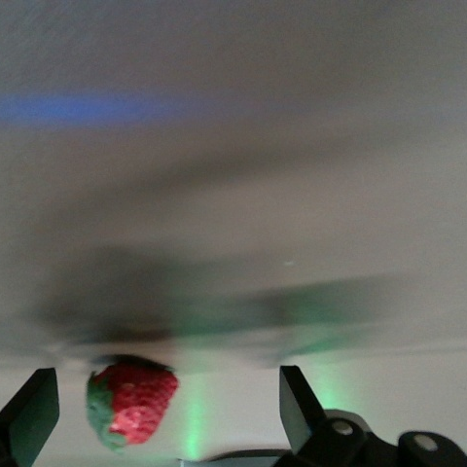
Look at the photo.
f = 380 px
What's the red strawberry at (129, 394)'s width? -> Approximately 3.0 cm.
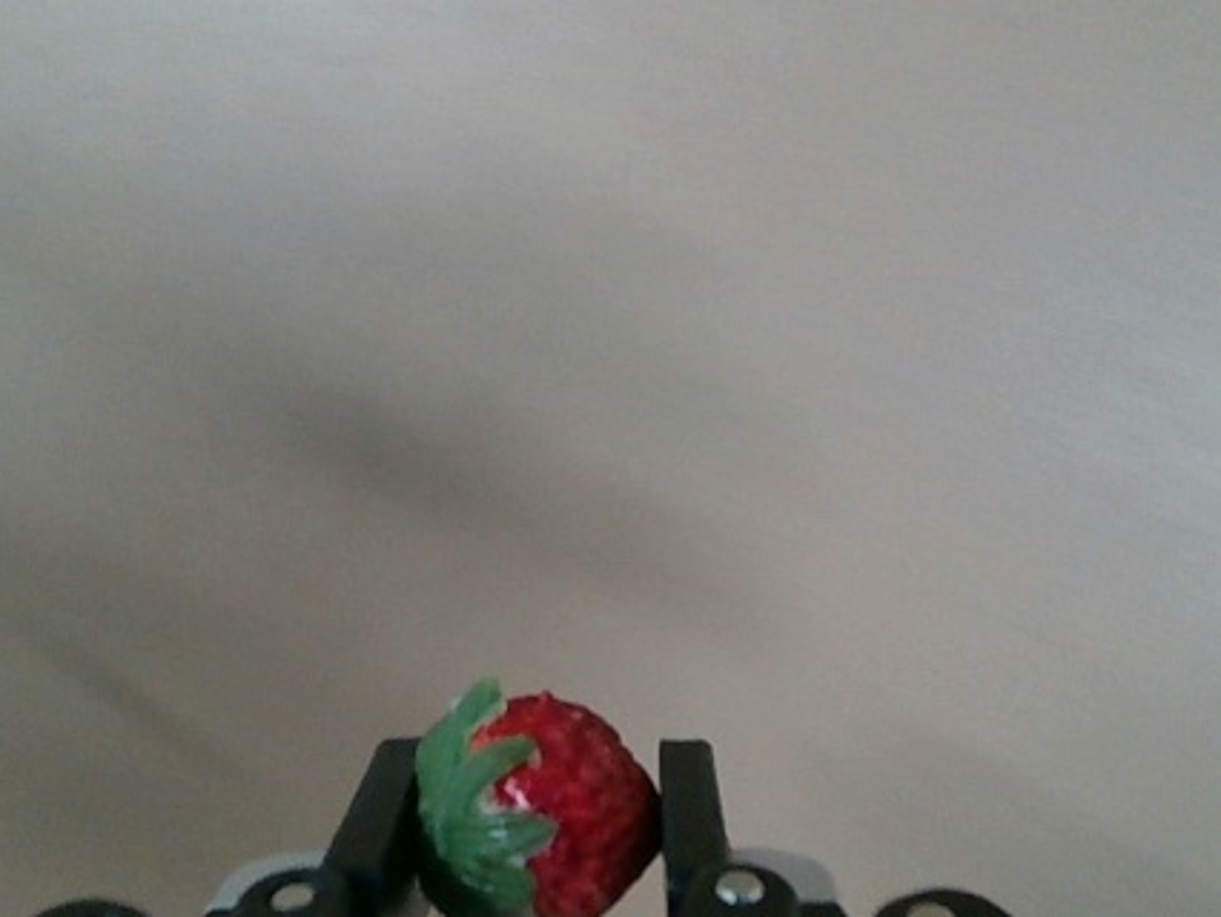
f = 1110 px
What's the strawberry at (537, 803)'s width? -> Approximately 3.0 cm.
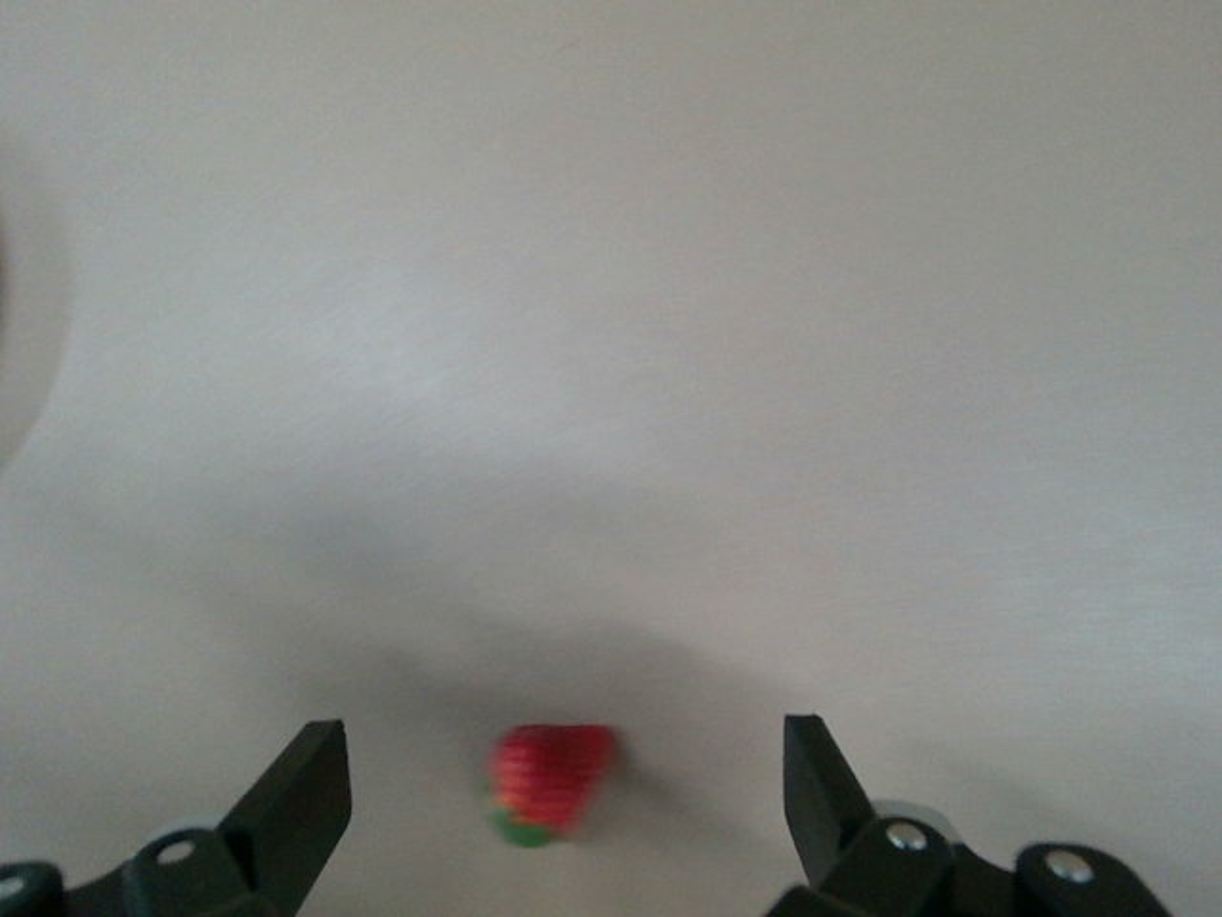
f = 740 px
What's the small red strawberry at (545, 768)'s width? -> Approximately 3.0 cm.
